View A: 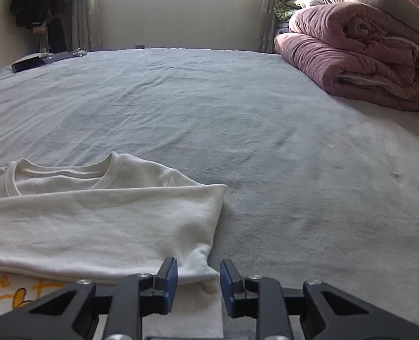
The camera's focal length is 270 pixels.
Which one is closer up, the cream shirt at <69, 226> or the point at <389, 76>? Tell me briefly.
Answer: Closer: the cream shirt at <69, 226>
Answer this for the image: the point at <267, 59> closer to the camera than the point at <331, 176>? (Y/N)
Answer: N
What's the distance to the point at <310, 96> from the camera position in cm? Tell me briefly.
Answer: Somewhere near 63.9 cm.
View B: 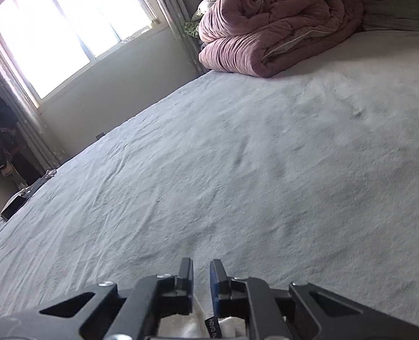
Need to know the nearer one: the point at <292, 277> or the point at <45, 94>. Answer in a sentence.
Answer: I'd say the point at <292, 277>.
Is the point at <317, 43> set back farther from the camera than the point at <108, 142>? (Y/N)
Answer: N
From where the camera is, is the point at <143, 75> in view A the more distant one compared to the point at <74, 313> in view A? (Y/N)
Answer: Y
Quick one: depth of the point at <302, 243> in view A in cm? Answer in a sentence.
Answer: The camera is 22.6 cm from the point at <302, 243> in view A.
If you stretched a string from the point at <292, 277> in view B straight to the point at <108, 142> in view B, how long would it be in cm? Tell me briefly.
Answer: 109.0 cm or so.
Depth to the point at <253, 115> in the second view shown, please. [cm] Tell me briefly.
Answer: About 52.6 cm from the camera.
